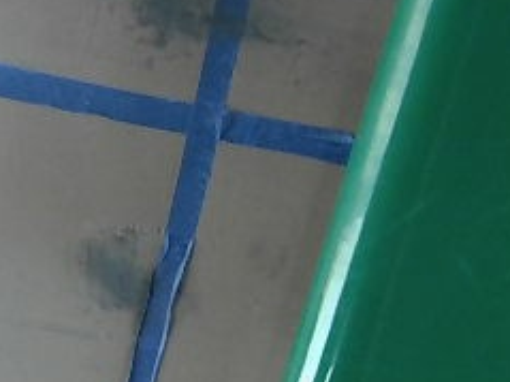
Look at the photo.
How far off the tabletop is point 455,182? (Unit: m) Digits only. 0.071
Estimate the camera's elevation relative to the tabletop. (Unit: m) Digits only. 0.319
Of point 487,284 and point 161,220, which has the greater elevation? point 487,284
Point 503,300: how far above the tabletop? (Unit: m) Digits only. 0.072
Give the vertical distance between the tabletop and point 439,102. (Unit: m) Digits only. 0.071
